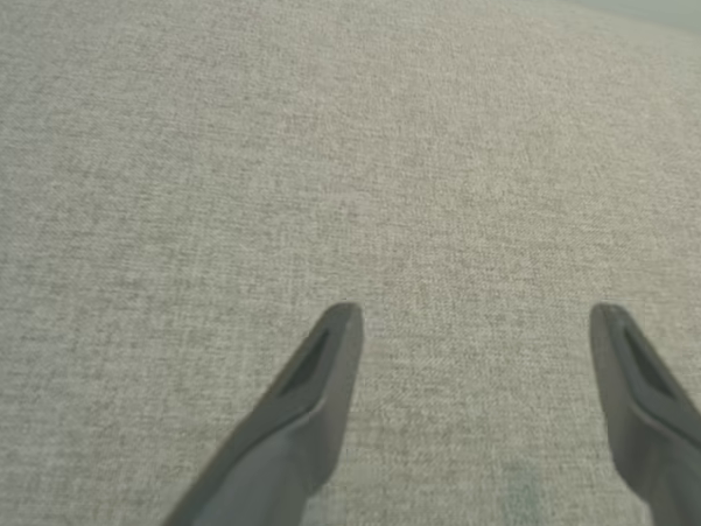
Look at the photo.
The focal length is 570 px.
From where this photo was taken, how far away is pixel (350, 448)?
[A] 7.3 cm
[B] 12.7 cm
B
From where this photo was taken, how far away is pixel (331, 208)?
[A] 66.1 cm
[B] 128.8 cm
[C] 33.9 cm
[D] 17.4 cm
D
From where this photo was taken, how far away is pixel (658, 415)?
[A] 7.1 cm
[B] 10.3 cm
A
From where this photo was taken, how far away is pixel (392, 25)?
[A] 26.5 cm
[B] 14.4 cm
A
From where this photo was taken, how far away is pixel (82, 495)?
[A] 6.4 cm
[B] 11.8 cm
B
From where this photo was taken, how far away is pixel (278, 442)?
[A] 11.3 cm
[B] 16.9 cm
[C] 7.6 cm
C
